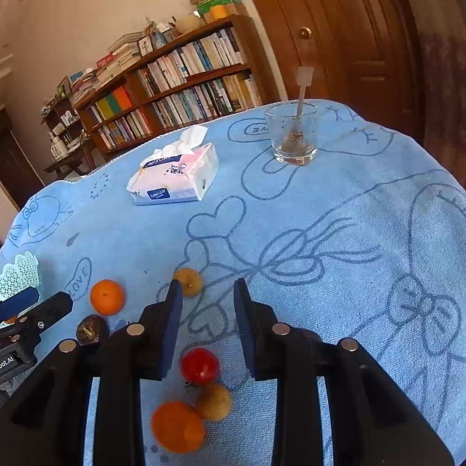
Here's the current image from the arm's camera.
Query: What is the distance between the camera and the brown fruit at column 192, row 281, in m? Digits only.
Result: 0.202
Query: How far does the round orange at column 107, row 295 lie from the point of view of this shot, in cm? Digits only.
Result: 21.5
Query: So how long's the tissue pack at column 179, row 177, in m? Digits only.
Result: 0.140
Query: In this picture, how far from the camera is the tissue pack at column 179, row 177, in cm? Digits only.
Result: 29.7
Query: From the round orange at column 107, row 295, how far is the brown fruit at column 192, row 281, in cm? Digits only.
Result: 9.3
